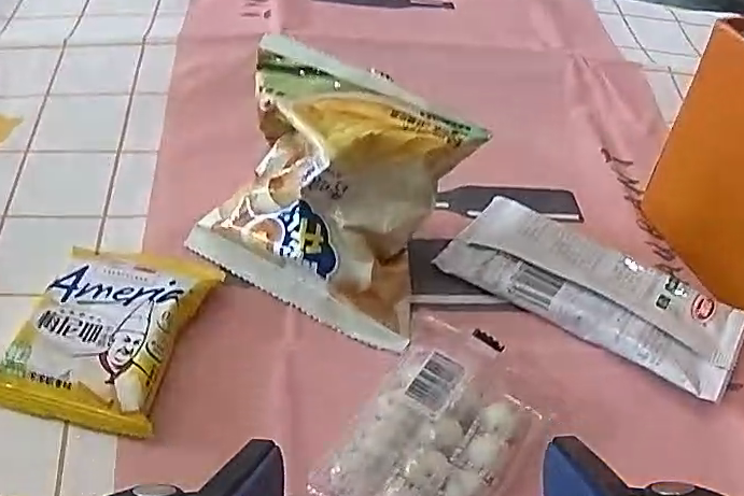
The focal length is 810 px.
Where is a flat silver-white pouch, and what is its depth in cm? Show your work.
Location: (599, 295)
Endpoints: (467, 226), (736, 362)
Apparent span = sqrt((736 - 467)**2 + (362 - 226)**2) = 301 px
Physical span ~ 13.8 cm
Depth = focal length * physical span / apparent span = 810 * 13.8 / 301 = 37.1 cm
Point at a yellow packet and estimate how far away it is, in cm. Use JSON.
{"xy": [103, 343], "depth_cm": 28.4}
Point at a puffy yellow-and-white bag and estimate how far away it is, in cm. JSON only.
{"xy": [340, 203], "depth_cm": 31.3}
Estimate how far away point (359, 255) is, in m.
0.314
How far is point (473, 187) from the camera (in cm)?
40.5
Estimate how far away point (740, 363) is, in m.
0.345
